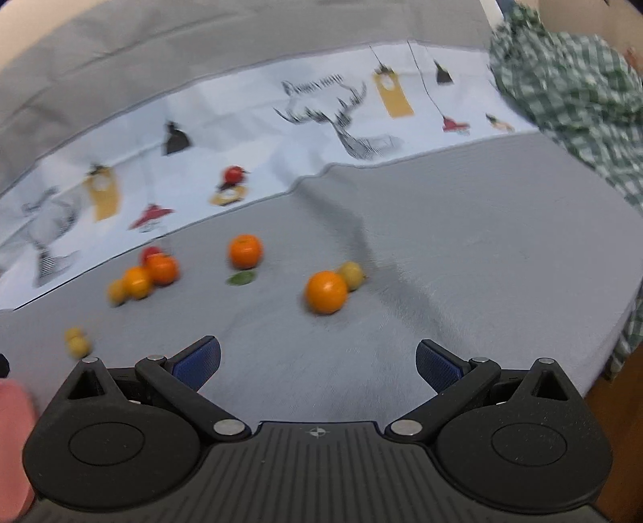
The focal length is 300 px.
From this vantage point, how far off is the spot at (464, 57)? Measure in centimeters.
roughly 58.1 cm
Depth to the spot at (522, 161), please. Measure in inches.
roughly 17.0 in
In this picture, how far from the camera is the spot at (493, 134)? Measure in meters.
roughly 0.509 m
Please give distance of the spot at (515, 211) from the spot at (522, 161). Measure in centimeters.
roughly 17.8 cm
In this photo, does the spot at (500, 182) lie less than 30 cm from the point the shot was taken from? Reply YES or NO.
NO
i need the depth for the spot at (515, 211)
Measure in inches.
roughly 13.5 in
